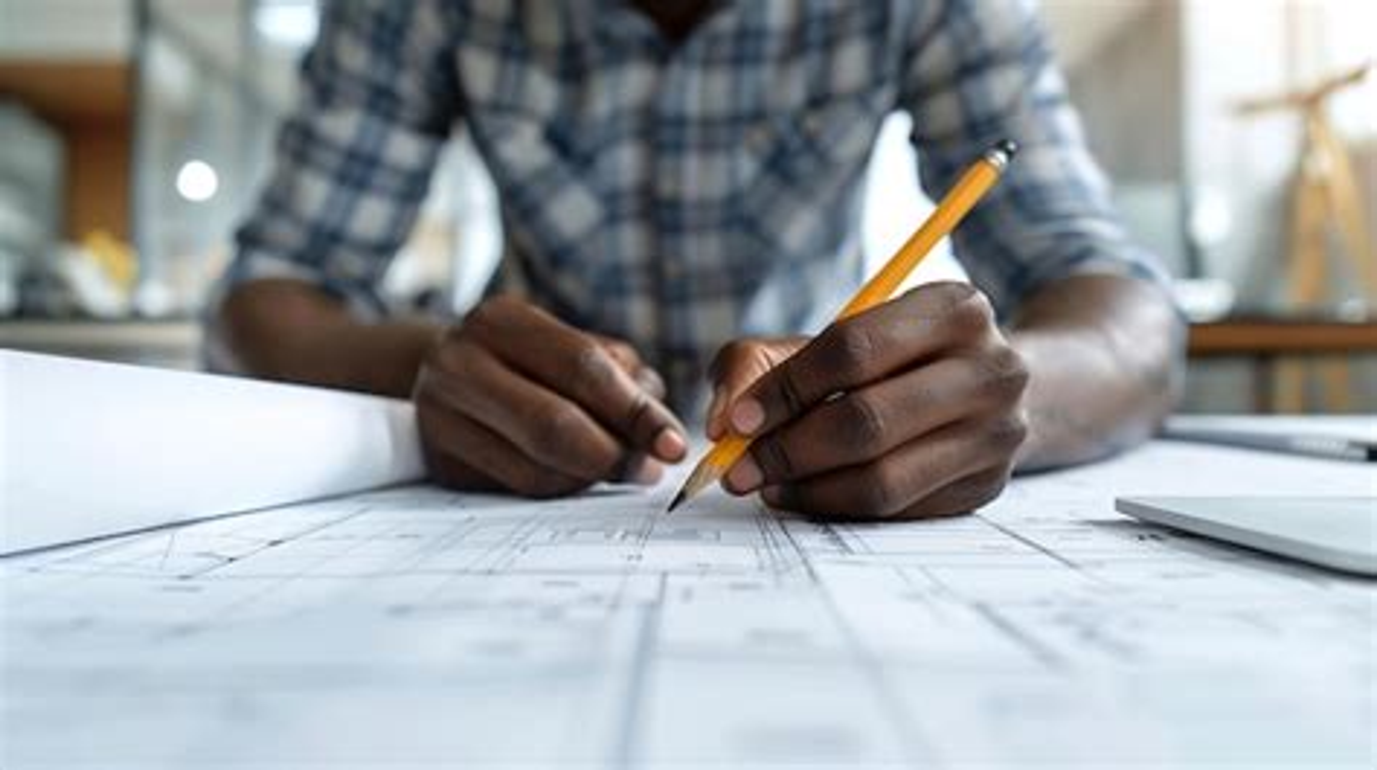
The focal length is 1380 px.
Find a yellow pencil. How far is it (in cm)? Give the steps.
Location: (875, 292)
Edges: (669, 509), (1012, 143)
Apparent size = √((1012 − 669)² + (509 − 143)²) = 502 px
True size ≈ 15.5 cm
Distance = focal length × true size ÷ apparent size = 1380 × 15.5 ÷ 502 = 42.6 cm
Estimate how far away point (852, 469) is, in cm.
39.8
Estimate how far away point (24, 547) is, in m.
0.352
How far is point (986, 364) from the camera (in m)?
0.412
